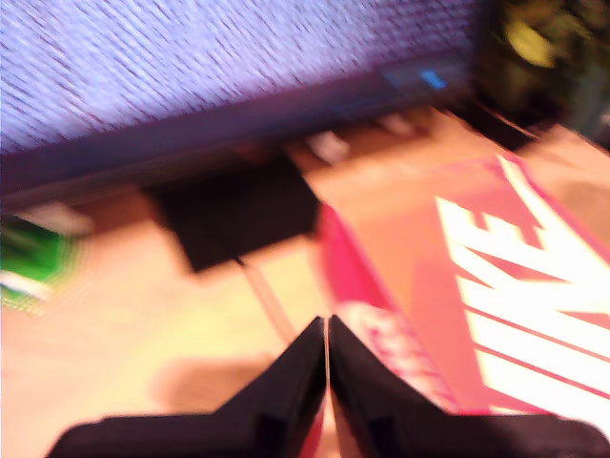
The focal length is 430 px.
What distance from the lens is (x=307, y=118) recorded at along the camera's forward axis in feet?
1.341

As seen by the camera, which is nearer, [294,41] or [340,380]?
[340,380]

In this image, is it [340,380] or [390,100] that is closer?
[340,380]

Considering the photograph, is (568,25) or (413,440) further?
(568,25)

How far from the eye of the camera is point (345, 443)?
3.96 inches

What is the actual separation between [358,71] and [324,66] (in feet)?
0.122

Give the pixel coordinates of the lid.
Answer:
(476, 287)

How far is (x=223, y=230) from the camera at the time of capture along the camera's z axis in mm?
455

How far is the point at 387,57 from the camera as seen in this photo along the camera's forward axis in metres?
0.406

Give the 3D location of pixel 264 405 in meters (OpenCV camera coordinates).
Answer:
(-0.010, 0.032, 0.083)

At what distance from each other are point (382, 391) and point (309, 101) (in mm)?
350

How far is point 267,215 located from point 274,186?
0.108 ft

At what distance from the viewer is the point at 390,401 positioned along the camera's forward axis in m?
0.083

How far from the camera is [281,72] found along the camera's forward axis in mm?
370

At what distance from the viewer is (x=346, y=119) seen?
16.91 inches

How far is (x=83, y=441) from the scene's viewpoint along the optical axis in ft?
0.180

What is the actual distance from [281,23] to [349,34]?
0.210ft

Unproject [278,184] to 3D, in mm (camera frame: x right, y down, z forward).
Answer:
(-41, -59, 473)
